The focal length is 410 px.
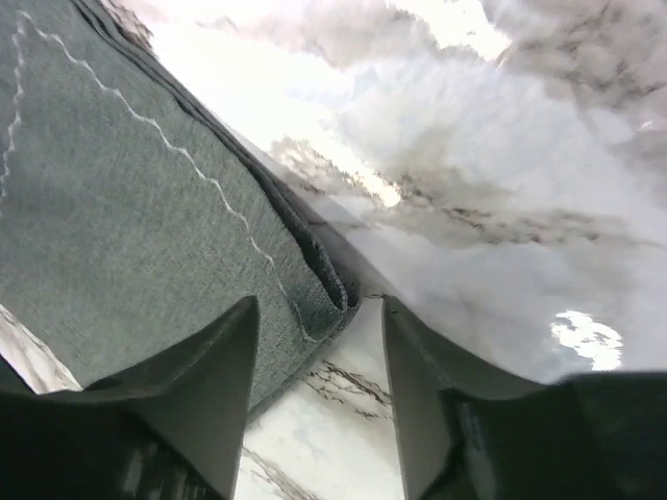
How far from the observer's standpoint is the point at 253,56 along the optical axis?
16.0cm

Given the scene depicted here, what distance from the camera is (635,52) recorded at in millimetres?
106

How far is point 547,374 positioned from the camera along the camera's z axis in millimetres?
145

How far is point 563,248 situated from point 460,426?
3.57 inches

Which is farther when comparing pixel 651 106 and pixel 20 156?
pixel 20 156

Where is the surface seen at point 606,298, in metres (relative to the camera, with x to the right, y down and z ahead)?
(0.085, 0.015, 0.128)

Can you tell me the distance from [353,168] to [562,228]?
0.243 ft

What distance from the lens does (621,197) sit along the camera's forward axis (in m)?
0.12

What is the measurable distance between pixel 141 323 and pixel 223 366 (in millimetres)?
174

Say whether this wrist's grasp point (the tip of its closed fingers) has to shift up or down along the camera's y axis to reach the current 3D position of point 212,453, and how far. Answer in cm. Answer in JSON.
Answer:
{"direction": "down", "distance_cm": 2.8}

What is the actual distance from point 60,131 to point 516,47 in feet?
0.80

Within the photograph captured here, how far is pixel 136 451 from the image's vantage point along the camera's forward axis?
0.203ft

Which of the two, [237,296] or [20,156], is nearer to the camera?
[237,296]

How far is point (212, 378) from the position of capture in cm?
9.7

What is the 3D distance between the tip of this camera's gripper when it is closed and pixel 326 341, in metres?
0.04

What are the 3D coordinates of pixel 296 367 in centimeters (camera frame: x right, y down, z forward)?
(-1.9, 5.5, 19.6)

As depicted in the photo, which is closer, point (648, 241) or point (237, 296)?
point (648, 241)

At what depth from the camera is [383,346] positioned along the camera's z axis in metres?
0.18

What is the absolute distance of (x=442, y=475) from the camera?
7.2cm

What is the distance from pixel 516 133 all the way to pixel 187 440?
12.1 cm

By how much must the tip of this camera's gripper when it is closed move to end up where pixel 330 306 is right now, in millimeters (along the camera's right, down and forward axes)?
(4, 3, 22)

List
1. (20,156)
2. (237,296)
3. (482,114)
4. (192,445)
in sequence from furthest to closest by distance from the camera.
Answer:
(20,156)
(237,296)
(482,114)
(192,445)

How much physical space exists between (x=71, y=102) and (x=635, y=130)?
0.26m

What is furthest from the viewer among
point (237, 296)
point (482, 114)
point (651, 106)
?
point (237, 296)

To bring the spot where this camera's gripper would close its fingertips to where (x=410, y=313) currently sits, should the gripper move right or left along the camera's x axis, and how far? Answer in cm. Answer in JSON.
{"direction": "right", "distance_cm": 2.8}

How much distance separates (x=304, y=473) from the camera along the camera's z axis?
0.759ft

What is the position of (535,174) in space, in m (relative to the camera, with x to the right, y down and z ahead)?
(0.062, -0.024, 0.126)
